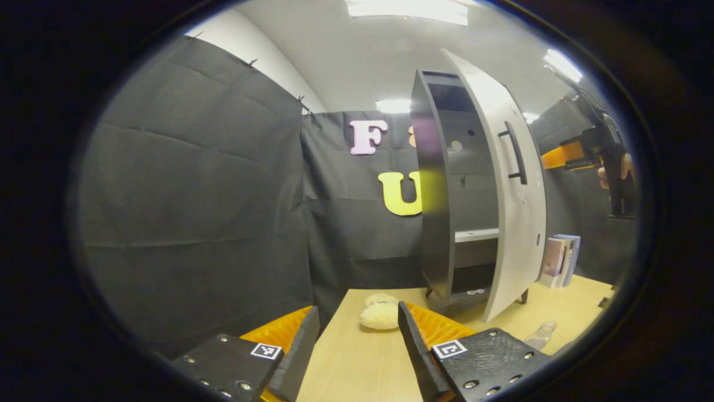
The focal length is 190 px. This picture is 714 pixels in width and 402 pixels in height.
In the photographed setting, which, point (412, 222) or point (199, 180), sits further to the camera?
point (412, 222)

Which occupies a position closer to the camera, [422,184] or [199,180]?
[199,180]

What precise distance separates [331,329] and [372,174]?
103.8 centimetres

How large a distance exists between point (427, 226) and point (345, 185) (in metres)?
0.641

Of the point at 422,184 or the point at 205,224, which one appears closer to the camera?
the point at 205,224

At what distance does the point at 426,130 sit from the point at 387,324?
76.8 cm

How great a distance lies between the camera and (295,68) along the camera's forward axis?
184.3 centimetres

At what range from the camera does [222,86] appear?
561mm

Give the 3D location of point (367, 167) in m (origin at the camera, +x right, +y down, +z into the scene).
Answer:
(0.073, -0.258, 1.265)

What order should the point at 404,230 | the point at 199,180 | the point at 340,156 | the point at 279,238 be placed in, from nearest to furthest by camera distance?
1. the point at 199,180
2. the point at 279,238
3. the point at 404,230
4. the point at 340,156

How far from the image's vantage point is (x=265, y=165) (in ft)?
2.954

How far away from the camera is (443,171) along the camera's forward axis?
1.639 ft

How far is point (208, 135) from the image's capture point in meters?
0.544

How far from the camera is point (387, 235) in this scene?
1099mm

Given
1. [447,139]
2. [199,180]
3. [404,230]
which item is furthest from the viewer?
[404,230]

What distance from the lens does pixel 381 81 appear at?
2269 mm

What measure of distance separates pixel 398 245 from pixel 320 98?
287.1 cm

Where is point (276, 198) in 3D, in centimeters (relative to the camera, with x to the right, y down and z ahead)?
(-43.5, -1.9, 95.9)

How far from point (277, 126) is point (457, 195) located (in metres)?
1.091

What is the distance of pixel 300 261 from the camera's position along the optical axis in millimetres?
1033

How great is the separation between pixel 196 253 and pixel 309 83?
2852 mm

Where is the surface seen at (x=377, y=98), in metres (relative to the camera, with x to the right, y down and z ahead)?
(0.354, -1.950, 2.703)

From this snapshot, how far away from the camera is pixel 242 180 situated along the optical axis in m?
0.734
